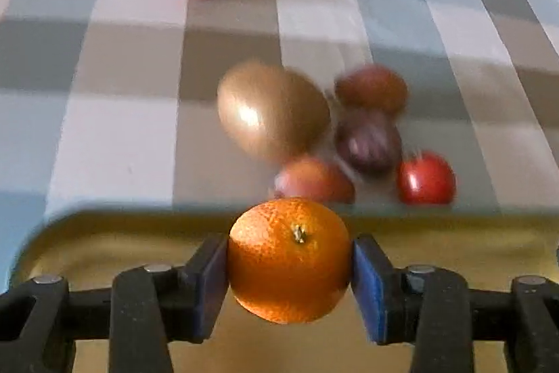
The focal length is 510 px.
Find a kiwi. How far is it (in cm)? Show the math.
Position in the image: (274, 110)
Edges: (230, 68), (313, 151)
Apparent size = sqrt((313 - 230)^2 + (151 - 68)^2) = 117 px
True size: about 6.1 cm
Depth = focal length * true size / apparent size = 510 * 6.1 / 117 = 26.6 cm
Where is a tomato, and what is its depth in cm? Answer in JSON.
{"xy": [426, 178], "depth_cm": 25.8}
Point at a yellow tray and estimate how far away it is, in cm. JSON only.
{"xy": [128, 239], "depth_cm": 22.3}
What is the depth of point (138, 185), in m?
0.252
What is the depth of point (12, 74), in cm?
27.3
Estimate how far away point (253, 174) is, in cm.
27.2
